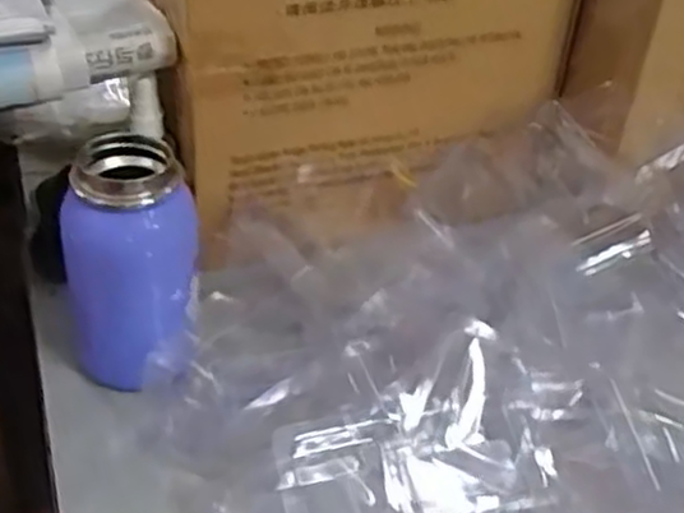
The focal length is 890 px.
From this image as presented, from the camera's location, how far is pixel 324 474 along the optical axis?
0.47 m

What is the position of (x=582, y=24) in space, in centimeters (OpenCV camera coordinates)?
(17.1, -16.5, 63.5)

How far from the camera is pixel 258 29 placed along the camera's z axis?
1.779 ft

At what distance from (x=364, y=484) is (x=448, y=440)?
0.05 meters

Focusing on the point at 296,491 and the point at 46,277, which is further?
the point at 46,277

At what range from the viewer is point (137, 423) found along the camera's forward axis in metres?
0.52

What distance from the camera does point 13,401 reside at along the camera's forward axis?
72.6 cm

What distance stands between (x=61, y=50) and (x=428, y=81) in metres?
0.25

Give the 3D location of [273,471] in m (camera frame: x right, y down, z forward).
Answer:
(-0.036, 0.115, 0.475)

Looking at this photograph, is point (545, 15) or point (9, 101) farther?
point (545, 15)

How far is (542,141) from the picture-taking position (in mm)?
602

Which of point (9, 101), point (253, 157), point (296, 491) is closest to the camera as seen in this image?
point (296, 491)

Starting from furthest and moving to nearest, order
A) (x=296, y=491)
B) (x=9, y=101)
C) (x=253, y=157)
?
(x=253, y=157), (x=9, y=101), (x=296, y=491)

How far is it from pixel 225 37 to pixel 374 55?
0.11m

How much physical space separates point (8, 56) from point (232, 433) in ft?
0.82

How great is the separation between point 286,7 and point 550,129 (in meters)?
0.19

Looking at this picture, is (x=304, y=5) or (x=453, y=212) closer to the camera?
(x=304, y=5)

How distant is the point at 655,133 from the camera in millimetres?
636

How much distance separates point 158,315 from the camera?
499 mm

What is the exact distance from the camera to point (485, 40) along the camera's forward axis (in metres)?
0.62

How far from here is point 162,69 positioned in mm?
566

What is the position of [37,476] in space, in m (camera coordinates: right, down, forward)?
(-0.269, 0.195, 0.786)

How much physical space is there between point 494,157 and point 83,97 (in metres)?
0.34
